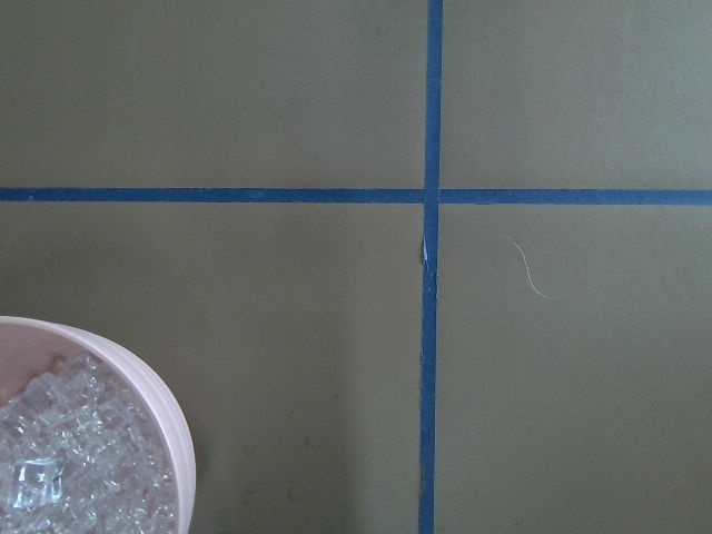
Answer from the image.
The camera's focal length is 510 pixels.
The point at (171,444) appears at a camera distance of 26.9 centimeters.
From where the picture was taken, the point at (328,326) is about 35.9 centimeters away.
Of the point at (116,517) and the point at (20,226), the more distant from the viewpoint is the point at (20,226).
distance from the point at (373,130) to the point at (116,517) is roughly 30.0 centimeters
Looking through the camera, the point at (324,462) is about 35.8 centimeters away.
